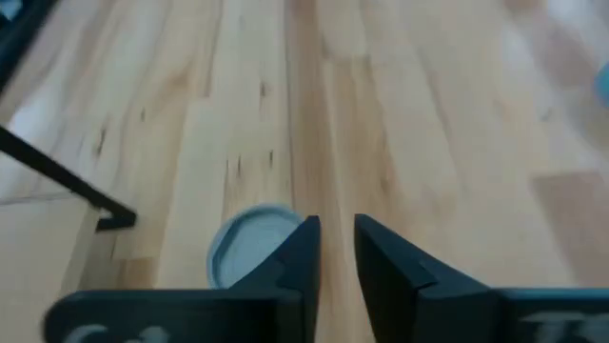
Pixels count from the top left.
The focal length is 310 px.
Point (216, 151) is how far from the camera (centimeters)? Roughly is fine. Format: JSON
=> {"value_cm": 26}
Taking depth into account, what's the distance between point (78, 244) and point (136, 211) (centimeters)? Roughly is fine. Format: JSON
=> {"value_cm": 6}
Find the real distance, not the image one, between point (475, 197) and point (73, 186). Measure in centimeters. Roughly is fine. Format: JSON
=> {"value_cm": 26}
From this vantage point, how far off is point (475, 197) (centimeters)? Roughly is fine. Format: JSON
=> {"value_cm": 21}
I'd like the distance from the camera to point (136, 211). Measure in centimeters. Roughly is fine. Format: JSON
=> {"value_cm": 24}
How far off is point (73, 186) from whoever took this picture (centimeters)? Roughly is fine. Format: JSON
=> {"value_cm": 19}
